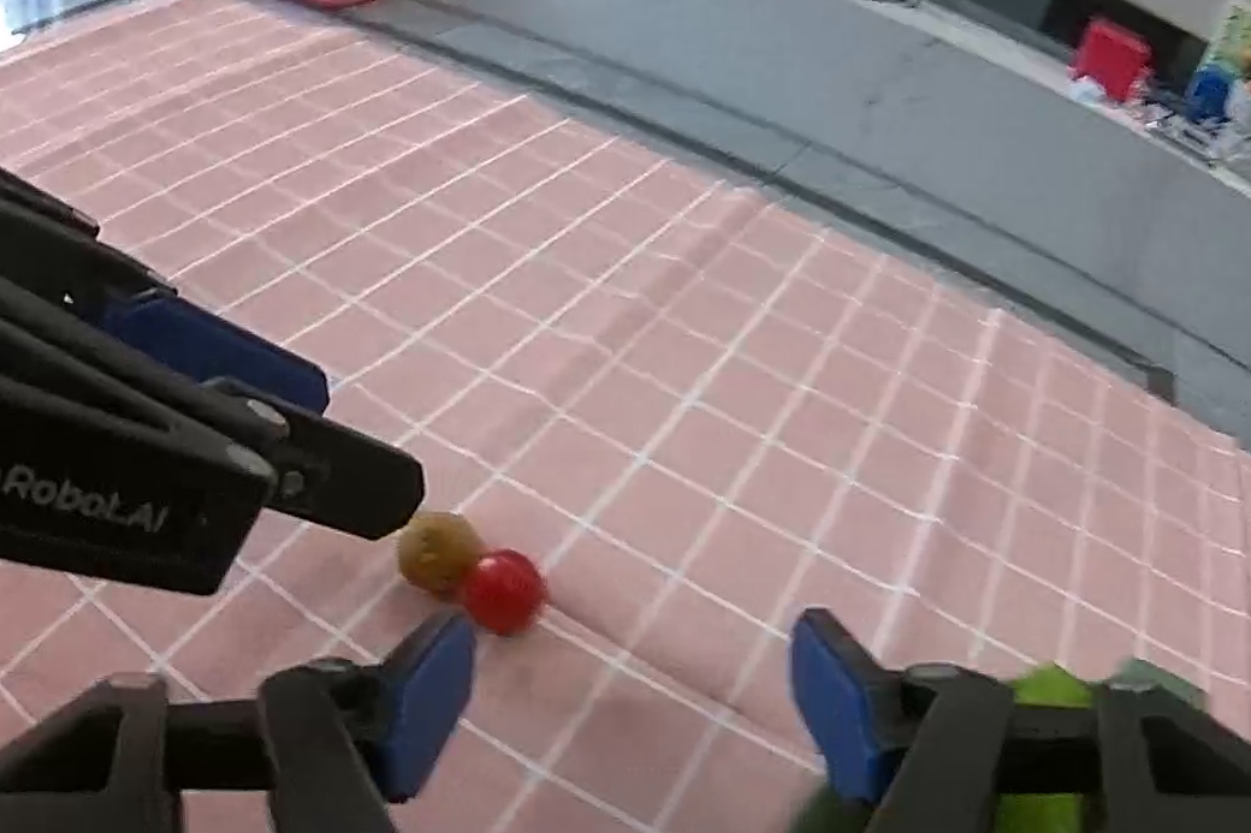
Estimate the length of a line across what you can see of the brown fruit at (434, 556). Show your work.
True span: about 2.7 cm
Endpoints: (417, 587), (459, 516)
Span in pixels = sqrt((459 - 417)^2 + (587 - 516)^2) = 82 px
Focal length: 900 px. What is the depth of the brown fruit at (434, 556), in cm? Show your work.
Distance = focal length * true span / span in pixels = 900 * 2.7 / 82 = 29.6 cm
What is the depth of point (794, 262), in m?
0.500
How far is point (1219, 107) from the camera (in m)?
1.392
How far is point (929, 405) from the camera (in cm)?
42.7
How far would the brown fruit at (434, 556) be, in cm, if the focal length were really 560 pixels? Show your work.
Distance = focal length * true span / span in pixels = 560 * 2.7 / 82 = 18.4 cm
